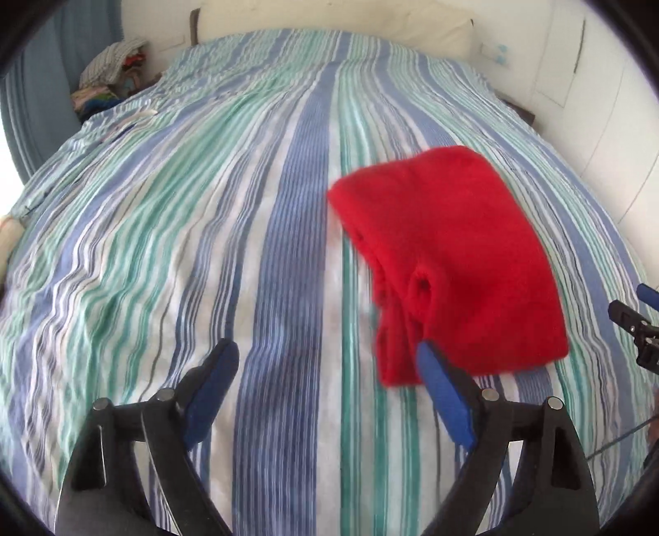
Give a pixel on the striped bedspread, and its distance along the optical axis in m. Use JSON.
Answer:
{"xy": [185, 231], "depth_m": 0.212}

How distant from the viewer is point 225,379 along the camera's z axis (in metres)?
0.10

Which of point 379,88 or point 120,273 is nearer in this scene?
point 120,273

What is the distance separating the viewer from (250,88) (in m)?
0.53

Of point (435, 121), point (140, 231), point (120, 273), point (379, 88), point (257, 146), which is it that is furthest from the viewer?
point (379, 88)

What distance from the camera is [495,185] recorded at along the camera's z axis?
21.8 cm

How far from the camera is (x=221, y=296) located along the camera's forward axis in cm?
17.6

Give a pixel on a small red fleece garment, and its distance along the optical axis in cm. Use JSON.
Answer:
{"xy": [449, 256], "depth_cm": 16.3}

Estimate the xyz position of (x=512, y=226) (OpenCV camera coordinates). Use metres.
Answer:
(0.171, -0.043, 0.184)

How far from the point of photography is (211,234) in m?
0.21

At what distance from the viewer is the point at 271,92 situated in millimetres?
492

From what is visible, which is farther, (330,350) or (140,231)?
(140,231)

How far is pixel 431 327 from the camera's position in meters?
0.13

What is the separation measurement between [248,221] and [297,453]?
0.19 meters

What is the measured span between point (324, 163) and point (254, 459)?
0.946 feet

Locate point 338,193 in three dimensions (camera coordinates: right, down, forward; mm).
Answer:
(11, -67, 207)

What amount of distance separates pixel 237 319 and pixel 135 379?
0.09 metres

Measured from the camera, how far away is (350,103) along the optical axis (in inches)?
17.20
